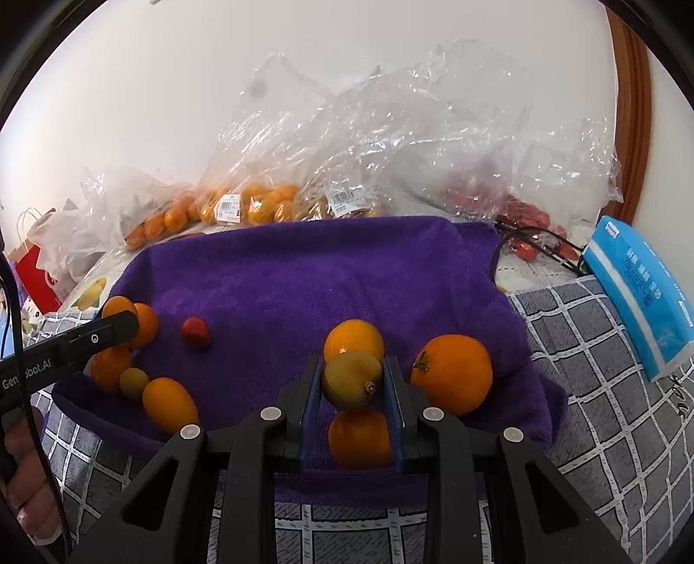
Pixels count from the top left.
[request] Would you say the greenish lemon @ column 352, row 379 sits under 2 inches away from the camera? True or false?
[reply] False
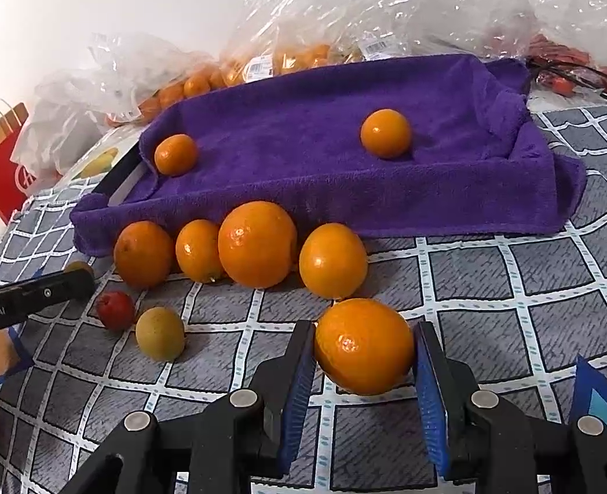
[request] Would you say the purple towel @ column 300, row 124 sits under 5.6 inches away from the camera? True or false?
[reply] False
